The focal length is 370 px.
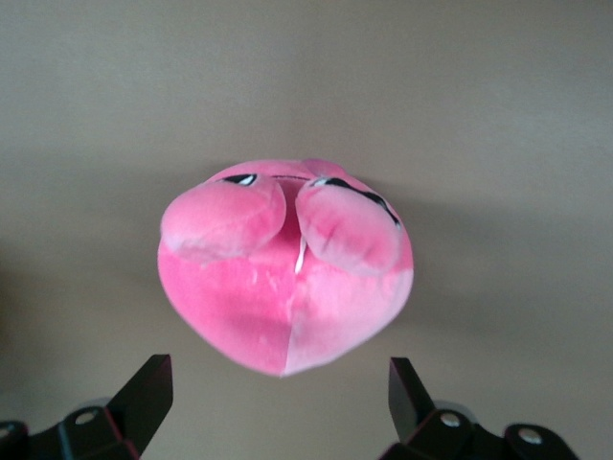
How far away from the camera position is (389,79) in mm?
304

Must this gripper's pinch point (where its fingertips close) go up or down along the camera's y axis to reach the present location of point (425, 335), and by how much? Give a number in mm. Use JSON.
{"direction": "down", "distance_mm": 41}

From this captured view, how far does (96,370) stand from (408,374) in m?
0.365

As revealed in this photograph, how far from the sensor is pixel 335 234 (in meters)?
0.155

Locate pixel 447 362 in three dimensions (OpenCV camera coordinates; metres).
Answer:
(0.137, 0.130, 0.365)

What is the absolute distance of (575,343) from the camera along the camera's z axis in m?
0.357

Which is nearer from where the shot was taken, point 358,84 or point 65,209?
point 358,84

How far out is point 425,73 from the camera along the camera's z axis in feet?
0.991

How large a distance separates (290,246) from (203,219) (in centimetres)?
5.6

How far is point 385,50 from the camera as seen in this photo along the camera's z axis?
299 millimetres

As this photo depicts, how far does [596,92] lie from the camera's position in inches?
11.90

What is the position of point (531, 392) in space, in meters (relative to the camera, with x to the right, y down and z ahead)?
(0.224, 0.163, 0.371)

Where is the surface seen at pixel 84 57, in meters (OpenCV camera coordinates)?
(-0.186, -0.145, 0.305)

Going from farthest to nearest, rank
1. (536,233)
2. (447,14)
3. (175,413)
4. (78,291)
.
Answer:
(175,413)
(78,291)
(536,233)
(447,14)

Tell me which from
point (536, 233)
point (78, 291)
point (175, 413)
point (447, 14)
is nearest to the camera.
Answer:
point (447, 14)

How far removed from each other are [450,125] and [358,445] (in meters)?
0.333

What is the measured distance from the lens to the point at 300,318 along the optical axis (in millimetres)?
202

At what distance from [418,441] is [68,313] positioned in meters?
0.377

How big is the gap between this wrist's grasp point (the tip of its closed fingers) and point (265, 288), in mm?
48

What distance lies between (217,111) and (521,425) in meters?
0.295

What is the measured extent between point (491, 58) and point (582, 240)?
0.181 m

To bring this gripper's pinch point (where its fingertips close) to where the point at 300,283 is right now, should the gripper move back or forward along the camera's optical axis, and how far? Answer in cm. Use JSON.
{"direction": "forward", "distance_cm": 3.4}

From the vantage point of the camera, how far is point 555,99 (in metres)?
0.304

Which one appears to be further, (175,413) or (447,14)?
(175,413)

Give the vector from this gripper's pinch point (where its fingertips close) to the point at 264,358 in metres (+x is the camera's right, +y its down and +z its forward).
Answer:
(-0.016, 0.017, 0.061)

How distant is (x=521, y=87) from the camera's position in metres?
0.303

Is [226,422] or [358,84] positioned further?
[226,422]
